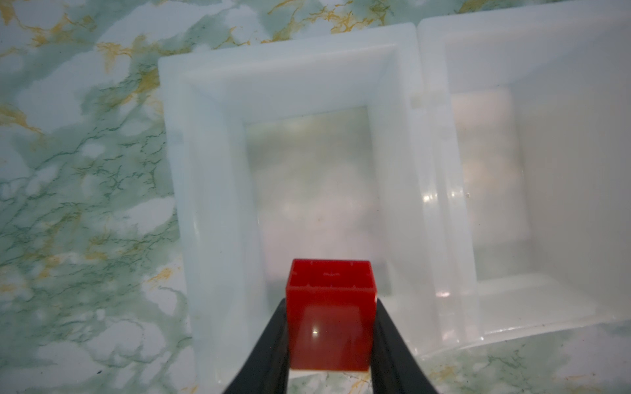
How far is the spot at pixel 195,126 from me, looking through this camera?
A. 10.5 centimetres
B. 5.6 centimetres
A.
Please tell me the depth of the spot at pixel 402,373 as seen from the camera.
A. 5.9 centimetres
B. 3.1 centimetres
A.
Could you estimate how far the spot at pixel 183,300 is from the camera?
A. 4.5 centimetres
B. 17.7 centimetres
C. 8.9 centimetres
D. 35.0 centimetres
B.
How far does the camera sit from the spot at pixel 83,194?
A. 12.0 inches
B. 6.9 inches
B.
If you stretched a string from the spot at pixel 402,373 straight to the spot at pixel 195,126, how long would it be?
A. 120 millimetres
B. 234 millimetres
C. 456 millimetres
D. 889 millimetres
A.
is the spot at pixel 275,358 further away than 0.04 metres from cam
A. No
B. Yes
B.
